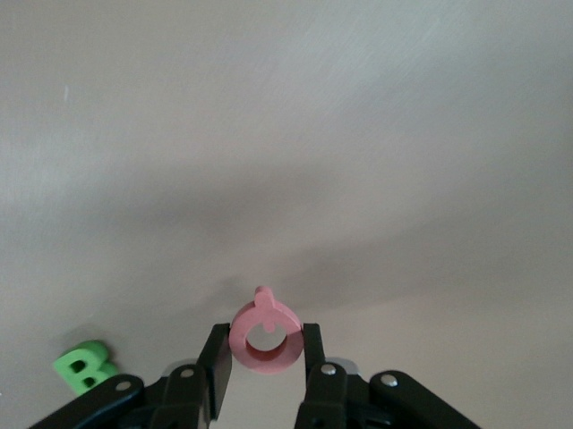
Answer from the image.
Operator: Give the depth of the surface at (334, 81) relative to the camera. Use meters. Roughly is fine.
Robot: 0.17 m
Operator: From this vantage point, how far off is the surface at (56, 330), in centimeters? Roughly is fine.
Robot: 20 cm
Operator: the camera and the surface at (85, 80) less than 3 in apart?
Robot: no
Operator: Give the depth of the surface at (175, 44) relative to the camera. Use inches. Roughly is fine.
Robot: 6 in
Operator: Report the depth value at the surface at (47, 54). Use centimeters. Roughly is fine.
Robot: 16 cm
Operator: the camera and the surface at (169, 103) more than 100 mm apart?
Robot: yes
